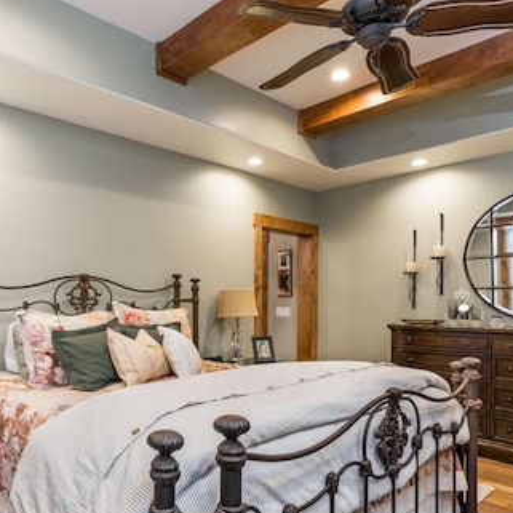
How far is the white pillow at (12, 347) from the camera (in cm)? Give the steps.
Opposite edges: (14, 320), (19, 375)
Physical size ≈ 35.5 cm
Size in the image = √((19 − 14)² + (375 − 320)²) = 55 px
Focal length ≈ 470 px
Distance from the camera = focal length × physical size / size in the image = 470 × 35.5 / 55 = 303.4 cm
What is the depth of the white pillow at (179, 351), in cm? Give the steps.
Opposite edges: (170, 327), (190, 376)
Physical size ≈ 32.2 cm
Size in the image = √((190 − 170)² + (376 − 327)²) = 53 px
Distance from the camera = focal length × physical size / size in the image = 470 × 32.2 / 53 = 285.5 cm
